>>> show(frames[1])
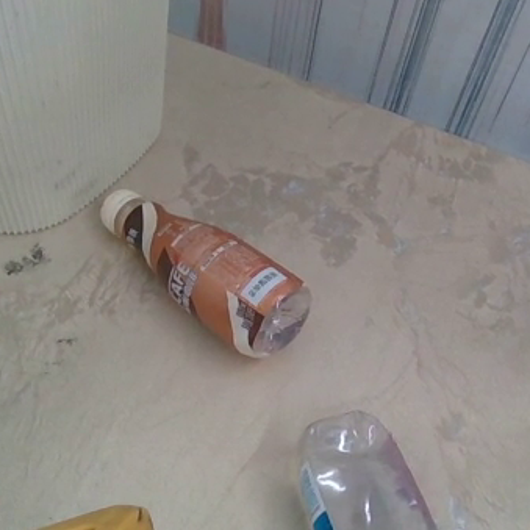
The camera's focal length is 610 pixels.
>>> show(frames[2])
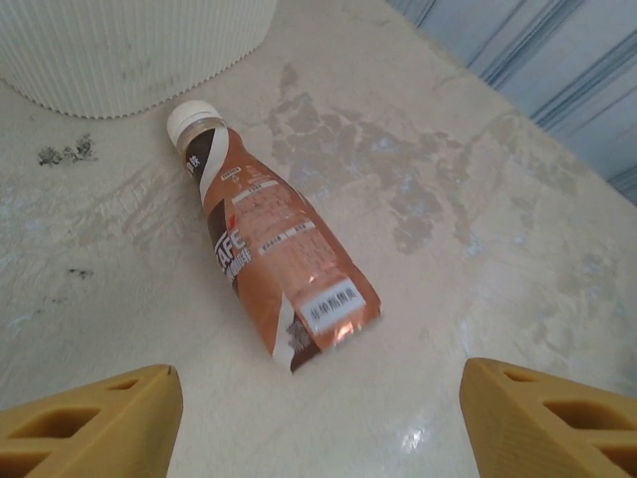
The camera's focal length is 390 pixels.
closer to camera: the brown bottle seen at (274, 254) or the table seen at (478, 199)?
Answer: The brown bottle, I think.
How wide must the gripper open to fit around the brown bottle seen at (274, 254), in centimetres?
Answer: I'd say 5.3 centimetres.
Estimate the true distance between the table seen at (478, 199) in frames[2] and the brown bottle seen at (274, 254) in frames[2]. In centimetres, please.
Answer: Somewhere around 20.6 centimetres.
